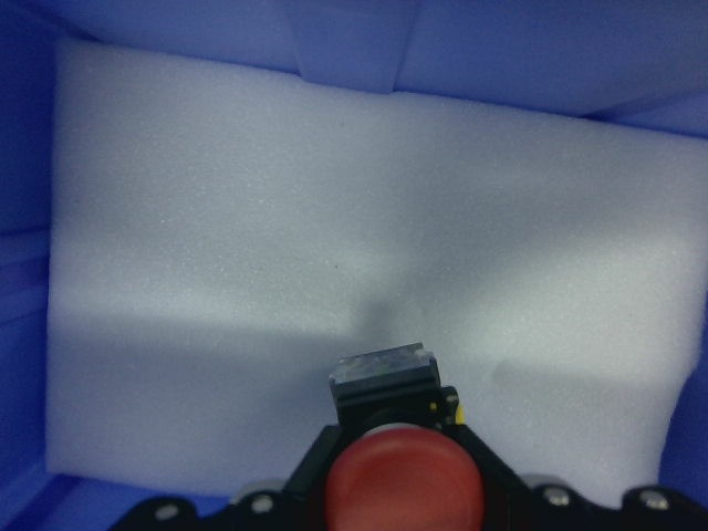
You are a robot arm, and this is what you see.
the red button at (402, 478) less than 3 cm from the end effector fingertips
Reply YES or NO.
NO
